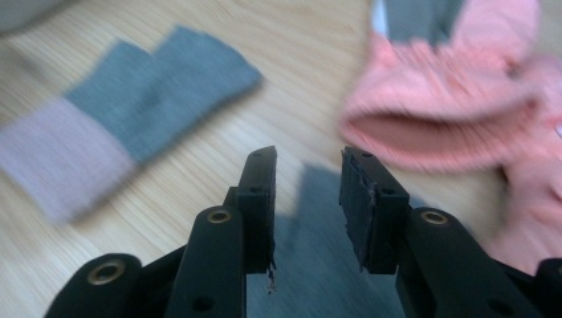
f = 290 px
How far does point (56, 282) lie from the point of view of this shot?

0.151 m

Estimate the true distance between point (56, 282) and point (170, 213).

0.066 m

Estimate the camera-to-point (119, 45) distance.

0.220 m

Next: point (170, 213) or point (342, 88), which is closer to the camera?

point (170, 213)

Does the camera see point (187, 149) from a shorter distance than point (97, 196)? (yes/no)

no

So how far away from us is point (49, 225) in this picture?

0.165 m

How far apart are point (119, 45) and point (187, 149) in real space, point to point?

0.108 m

